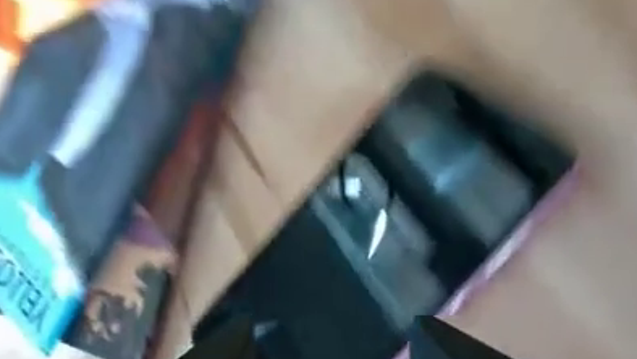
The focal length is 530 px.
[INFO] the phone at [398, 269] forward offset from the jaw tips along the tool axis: 7.9 centimetres.
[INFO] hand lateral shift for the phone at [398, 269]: Right by 3.2 centimetres.
